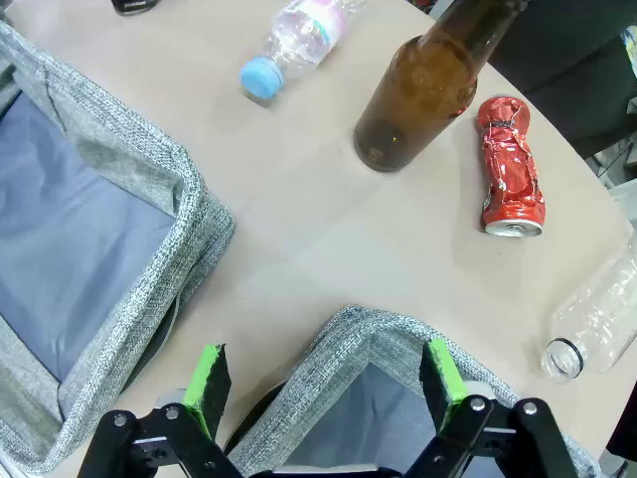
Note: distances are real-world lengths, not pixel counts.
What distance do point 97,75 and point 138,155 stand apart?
0.18 metres

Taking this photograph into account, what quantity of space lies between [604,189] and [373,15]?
33.9 cm

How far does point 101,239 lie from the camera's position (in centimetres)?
24.0

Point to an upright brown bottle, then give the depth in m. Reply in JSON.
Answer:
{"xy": [419, 93], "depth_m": 0.191}

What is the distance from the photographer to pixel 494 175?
11.11 inches

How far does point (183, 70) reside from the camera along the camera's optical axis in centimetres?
28.2

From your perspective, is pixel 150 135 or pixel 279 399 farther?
pixel 279 399

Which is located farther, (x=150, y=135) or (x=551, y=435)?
(x=150, y=135)

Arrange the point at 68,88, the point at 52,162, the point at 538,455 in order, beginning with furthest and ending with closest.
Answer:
the point at 52,162 > the point at 68,88 > the point at 538,455

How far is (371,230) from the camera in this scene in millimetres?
282

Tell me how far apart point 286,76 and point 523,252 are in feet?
0.87

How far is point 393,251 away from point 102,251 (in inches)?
8.91

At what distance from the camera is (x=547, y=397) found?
0.28m

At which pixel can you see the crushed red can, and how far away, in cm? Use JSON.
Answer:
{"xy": [509, 168], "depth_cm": 27.3}

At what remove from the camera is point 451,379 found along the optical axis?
105 mm

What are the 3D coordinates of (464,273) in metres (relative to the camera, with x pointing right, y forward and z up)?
(0.123, 0.289, -0.029)

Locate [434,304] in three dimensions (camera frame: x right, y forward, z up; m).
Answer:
(0.094, 0.280, -0.053)

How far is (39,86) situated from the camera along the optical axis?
17.9cm

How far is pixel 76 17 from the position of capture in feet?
0.90
